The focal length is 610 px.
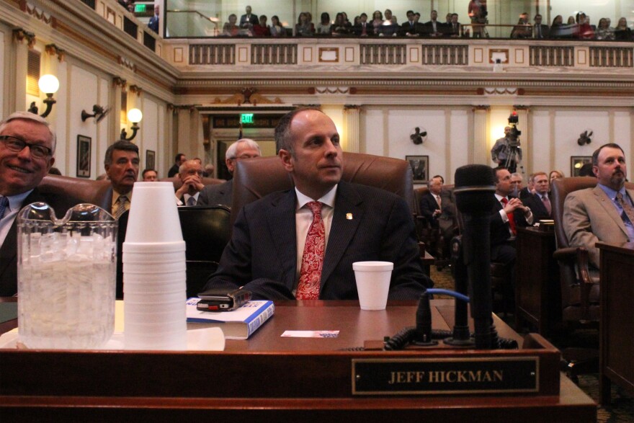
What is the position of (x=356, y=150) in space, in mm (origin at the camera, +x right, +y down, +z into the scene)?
(820, -1280, 12742)

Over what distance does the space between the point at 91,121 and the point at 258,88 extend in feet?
14.7

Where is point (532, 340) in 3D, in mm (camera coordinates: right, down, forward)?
(278, 167, 789)

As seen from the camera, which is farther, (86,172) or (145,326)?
(86,172)

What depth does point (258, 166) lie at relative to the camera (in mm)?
2414

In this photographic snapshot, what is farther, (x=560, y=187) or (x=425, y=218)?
(x=425, y=218)

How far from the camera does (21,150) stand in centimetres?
217

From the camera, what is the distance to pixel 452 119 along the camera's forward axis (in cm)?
1282

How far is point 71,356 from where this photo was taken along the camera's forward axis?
29.7 inches

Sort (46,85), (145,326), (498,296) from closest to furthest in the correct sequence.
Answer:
(145,326)
(498,296)
(46,85)

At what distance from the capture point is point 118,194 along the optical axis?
3625mm

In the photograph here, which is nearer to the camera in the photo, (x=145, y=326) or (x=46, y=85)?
(x=145, y=326)

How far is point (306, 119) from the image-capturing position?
2.19 m

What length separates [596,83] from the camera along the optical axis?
1271cm

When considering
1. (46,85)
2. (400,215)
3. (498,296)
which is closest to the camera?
(400,215)

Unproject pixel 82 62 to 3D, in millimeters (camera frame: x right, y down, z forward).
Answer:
(-3257, -2071, 8469)

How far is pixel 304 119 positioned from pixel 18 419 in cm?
160

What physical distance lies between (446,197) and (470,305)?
22.7 ft

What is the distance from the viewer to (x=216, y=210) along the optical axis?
2688 millimetres

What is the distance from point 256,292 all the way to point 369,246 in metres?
0.46

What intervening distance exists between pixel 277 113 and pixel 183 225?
9.97 meters

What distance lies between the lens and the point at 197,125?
41.9ft

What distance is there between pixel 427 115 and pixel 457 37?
1704 millimetres
